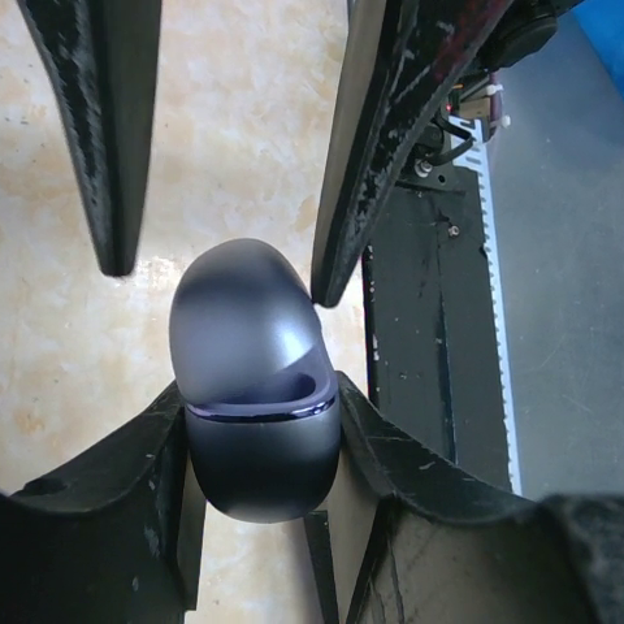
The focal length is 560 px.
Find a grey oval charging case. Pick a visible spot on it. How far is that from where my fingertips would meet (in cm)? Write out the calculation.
Where the fingertips would meet: pixel (265, 385), depth ~ 14.9 cm
Grey oval charging case: pixel (250, 356), depth ~ 8.8 cm
Ahead = object depth - fingertip depth = 8.8 - 14.9 = -6.1 cm
Right of the fingertips ~ -0.2 cm
Down from the fingertips ~ -1.2 cm
Straight-line distance = sqrt(ahead**2 + right**2 + down**2) = sqrt((-6.1)**2 + (-0.2)**2 + (-1.2)**2) = 6.2 cm
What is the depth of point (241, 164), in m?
0.36
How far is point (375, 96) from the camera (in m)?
0.08
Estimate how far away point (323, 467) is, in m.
0.09
